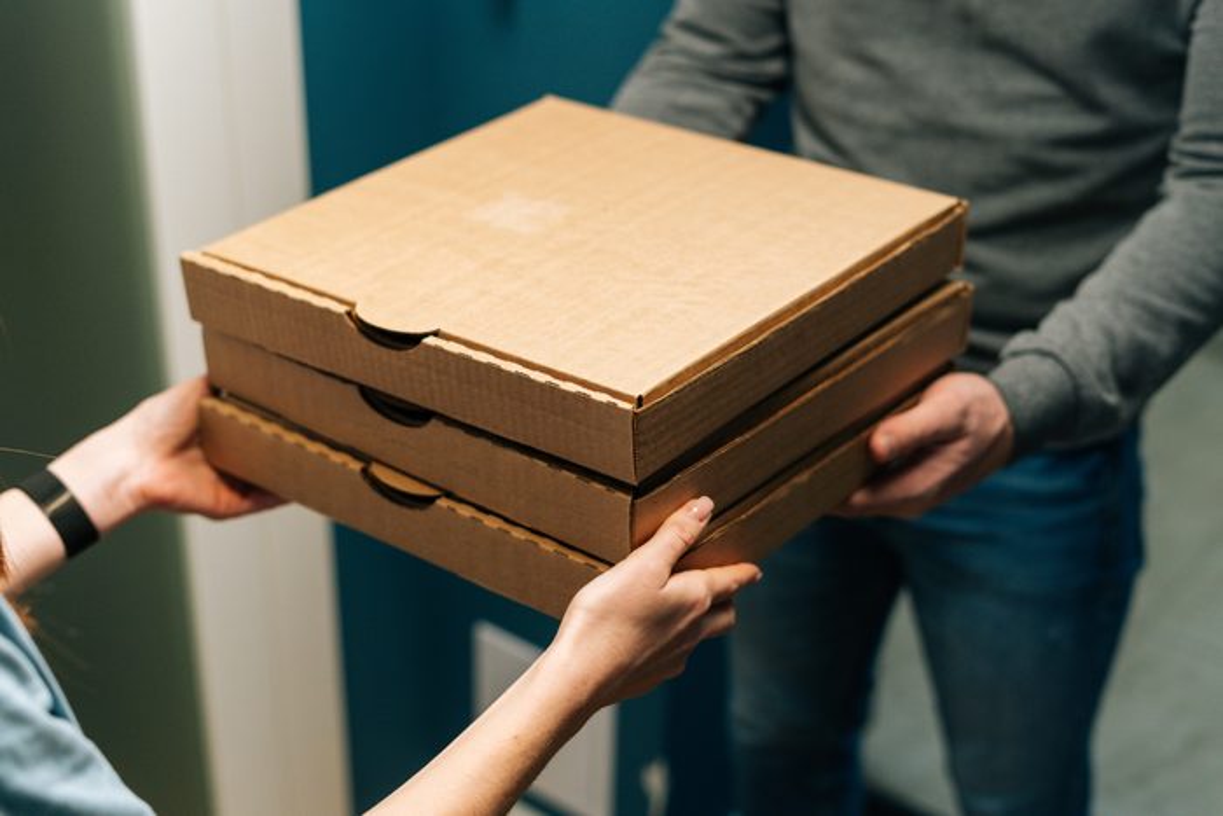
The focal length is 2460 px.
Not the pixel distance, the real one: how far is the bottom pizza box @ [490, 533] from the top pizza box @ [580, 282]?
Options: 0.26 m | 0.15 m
0.15 m
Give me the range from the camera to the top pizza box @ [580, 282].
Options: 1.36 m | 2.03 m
1.36 m
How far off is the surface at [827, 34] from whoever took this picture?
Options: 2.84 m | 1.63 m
1.63 m
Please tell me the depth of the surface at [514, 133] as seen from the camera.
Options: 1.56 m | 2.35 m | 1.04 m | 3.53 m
1.56 m
